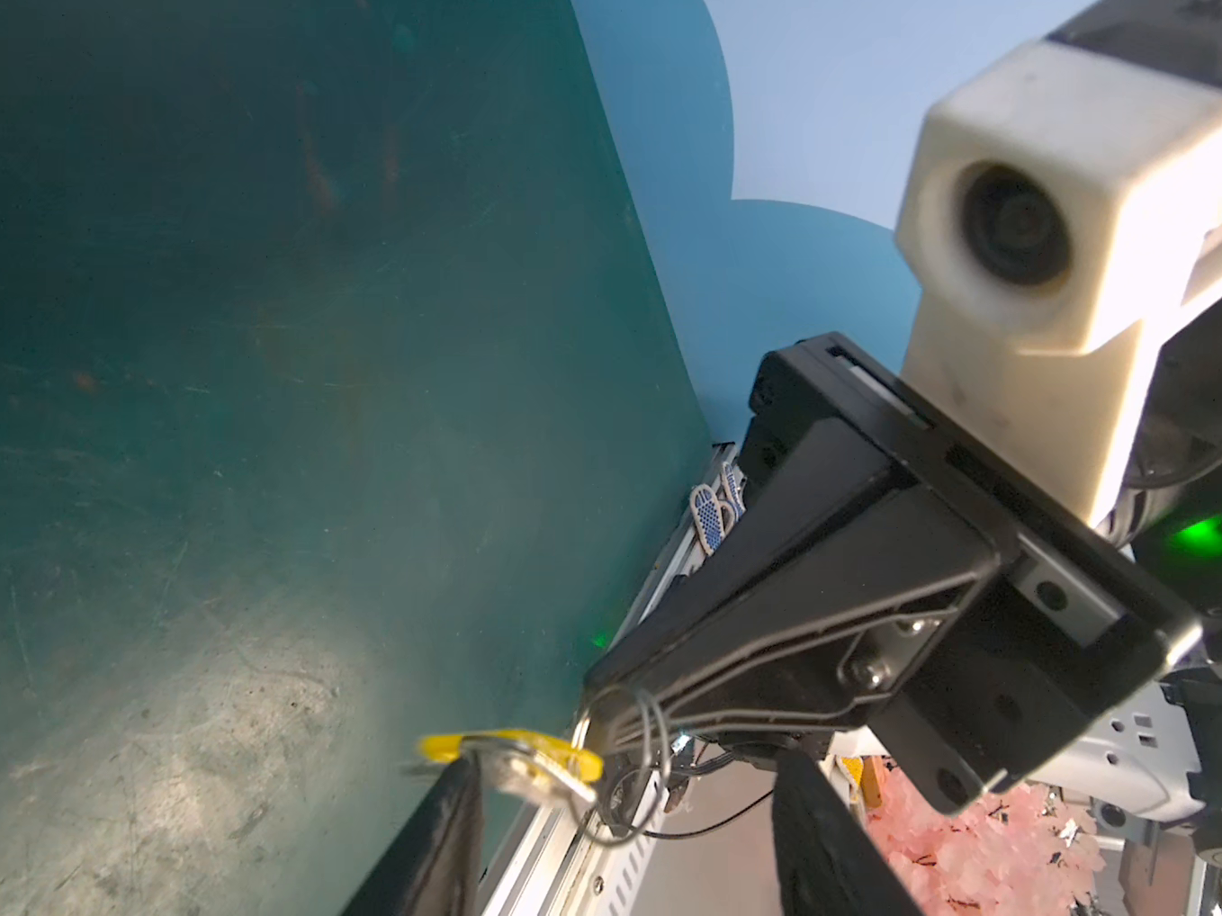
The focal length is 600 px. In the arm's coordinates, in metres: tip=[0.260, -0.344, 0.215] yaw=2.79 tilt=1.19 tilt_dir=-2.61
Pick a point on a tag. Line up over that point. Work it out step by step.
Tag: at (508, 757)
Where the gripper would land: (86, 734)
Offset right in the picture ≈ 0.005 m
Offset up in the picture ≈ 0.003 m
Picture right, in the arm's axes = (cos(yaw), sin(yaw)) = (cos(2.79), sin(2.79)) = (-0.939, 0.344)
Picture up, in the arm's axes = (-sin(yaw), cos(yaw)) = (-0.344, -0.939)
Move = offset right × picture right + offset up × picture up = 0.005 × (-0.939, 0.344) + 0.003 × (-0.344, -0.939) = (-0.006, -0.001) m
New position = tip + move = (0.260, -0.344) + (-0.006, -0.001) = (0.254, -0.345) m
Distance to move = √((-0.006)² + (-0.001)²) = 0.006 m
Lined up already (within 0.02 m)? 0.006 < 0.02, so yes
